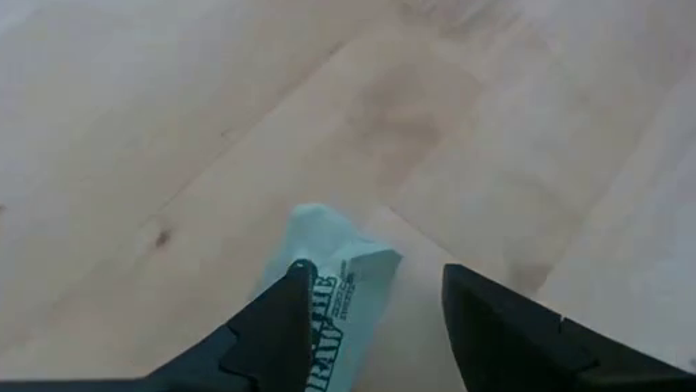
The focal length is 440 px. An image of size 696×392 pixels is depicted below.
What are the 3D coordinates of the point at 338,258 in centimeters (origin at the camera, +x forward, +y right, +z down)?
(10.9, -0.2, 1.6)

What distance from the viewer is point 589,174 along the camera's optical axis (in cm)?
13.2

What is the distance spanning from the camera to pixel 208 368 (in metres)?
0.059

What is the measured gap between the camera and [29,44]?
149mm

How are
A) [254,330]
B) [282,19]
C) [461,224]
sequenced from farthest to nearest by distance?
[282,19] > [461,224] > [254,330]

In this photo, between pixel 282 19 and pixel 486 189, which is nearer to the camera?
pixel 486 189

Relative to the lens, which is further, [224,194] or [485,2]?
[485,2]

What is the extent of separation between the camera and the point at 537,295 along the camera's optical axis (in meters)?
0.116

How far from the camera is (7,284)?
0.370 feet

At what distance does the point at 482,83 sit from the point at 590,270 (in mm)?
66

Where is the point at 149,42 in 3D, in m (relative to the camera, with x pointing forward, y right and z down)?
(0.150, -0.069, -0.053)

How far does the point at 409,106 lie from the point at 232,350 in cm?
10.0

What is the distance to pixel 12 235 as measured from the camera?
0.119 m

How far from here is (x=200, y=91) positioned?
142 mm

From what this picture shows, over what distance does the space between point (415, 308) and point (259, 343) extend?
5.6cm

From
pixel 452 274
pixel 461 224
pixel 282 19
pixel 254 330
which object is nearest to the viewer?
pixel 254 330

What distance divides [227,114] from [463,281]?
0.289ft

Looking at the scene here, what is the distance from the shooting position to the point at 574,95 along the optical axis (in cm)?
14.5

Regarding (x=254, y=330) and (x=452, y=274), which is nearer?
(x=254, y=330)

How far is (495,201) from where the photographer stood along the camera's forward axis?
127mm

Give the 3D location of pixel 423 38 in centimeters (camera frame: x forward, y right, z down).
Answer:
(15.4, 2.6, -5.5)

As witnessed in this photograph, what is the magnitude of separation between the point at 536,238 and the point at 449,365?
43 mm
